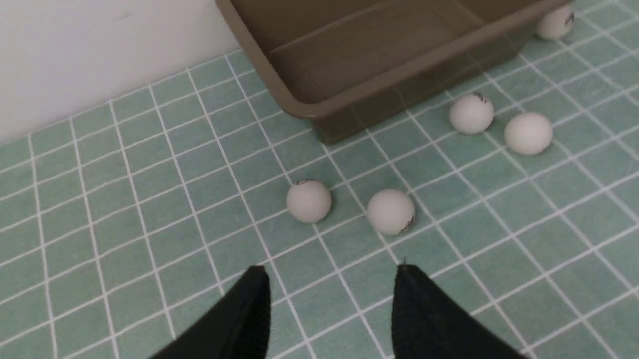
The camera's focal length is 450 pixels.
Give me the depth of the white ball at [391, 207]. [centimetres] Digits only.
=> 39
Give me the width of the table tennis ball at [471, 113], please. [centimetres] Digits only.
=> 4
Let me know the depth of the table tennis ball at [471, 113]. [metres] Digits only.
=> 0.44
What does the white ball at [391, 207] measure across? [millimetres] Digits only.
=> 40
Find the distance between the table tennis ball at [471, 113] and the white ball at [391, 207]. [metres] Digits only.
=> 0.13
